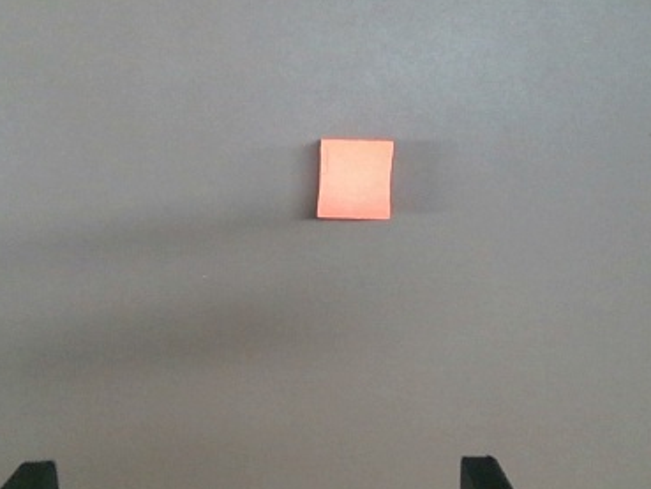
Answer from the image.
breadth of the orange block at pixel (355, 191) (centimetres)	6
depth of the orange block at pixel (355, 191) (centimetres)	55
